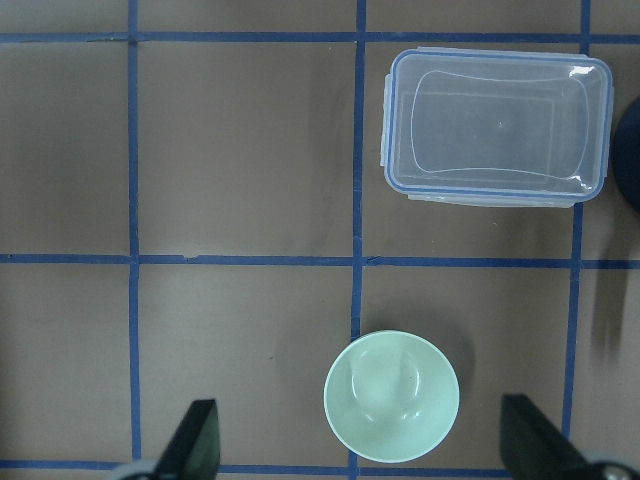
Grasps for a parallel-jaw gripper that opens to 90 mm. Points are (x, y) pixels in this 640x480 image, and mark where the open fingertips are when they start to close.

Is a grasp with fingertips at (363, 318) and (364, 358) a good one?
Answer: Yes

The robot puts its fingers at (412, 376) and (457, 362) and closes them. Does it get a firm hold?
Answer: Yes

